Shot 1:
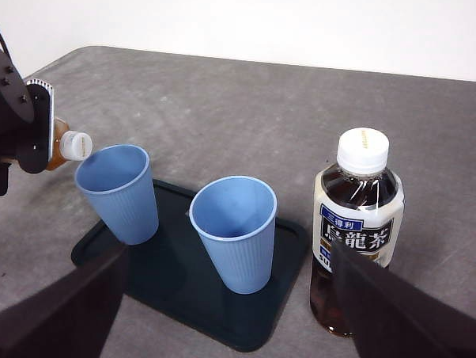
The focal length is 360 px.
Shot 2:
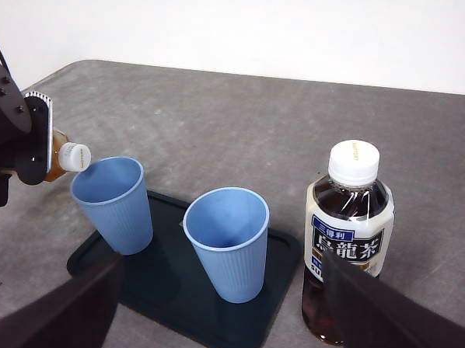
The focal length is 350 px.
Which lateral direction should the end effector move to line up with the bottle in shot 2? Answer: right
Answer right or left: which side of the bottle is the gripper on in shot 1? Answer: left
